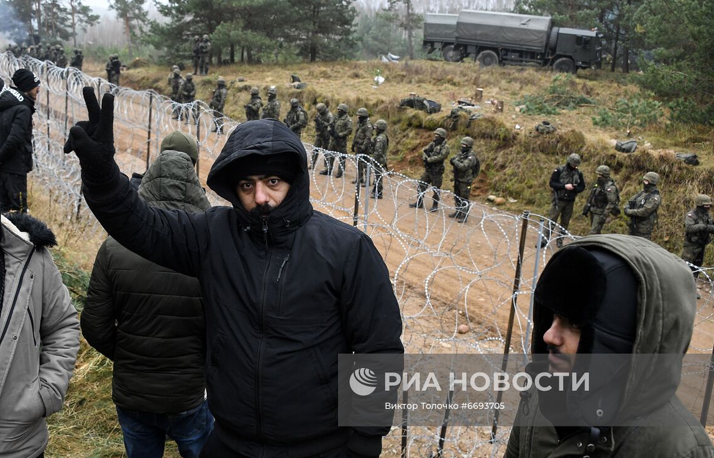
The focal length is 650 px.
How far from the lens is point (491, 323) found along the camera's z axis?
7.17 m

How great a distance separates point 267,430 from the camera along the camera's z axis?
2056 millimetres

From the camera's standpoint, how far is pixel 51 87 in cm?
1255

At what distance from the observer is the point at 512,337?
7.15 m

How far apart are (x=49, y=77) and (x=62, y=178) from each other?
5.42m

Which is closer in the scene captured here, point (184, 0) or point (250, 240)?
point (250, 240)

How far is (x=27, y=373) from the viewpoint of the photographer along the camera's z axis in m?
2.35

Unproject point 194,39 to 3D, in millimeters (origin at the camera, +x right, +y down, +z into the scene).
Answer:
(-6102, -7101, 24176)

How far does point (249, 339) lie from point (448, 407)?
248 centimetres

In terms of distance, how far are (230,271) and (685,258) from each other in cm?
804

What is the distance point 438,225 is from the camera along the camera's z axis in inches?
408

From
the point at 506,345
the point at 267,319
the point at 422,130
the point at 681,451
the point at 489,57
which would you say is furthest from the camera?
the point at 489,57

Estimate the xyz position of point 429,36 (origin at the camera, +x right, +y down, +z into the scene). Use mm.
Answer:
(2799, -7468, 25349)

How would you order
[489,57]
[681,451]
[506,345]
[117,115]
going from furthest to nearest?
[489,57] > [117,115] > [506,345] > [681,451]

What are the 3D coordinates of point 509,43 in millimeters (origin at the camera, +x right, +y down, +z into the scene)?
(5435, -6620, 23384)

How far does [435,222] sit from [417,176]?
3562 millimetres

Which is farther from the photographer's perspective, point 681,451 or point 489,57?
point 489,57

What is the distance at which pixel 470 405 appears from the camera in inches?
206

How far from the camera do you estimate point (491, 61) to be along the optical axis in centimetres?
2371

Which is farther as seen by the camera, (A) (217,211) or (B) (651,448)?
(A) (217,211)

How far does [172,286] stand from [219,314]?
1.96ft

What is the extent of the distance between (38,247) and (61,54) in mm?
26134

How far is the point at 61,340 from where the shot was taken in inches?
98.4
